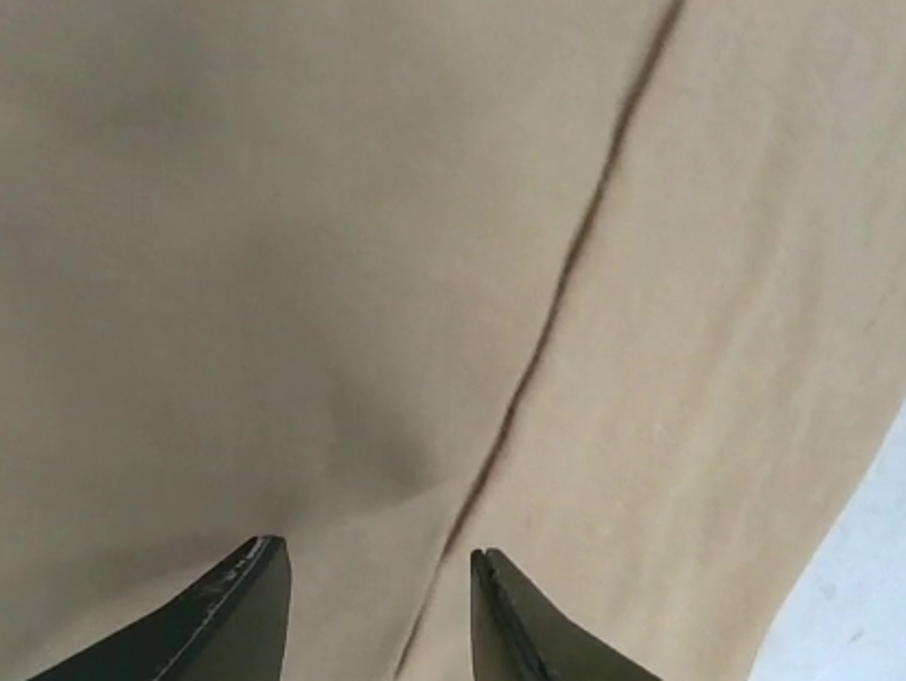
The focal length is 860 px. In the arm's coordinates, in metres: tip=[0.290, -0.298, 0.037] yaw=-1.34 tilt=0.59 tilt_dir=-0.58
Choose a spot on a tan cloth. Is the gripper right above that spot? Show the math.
Tan cloth: at (397, 248)
Spot straight below the gripper: (333, 508)
Gap right in the image ≈ 0.013 m
Gap up in the image ≈ 0.049 m
Image right, in the arm's axes = (cos(yaw), sin(yaw)) = (cos(-1.34), sin(-1.34)) = (0.229, -0.973)
Image up, in the arm's axes = (-sin(yaw), cos(yaw)) = (0.973, 0.229)
Move = gap right * image right + gap up * image up = 0.013 * (0.229, -0.973) + 0.049 * (0.973, 0.229) = (0.051, -0.001) m
Goal = tip + move = (0.290, -0.298) + (0.051, -0.001) = (0.341, -0.299) m
Length of the move = sqrt(0.051^2 + (-0.001)^2) = 0.051 m
Lined up (within 0.02 m)? 0.051 >= 0.02, so no
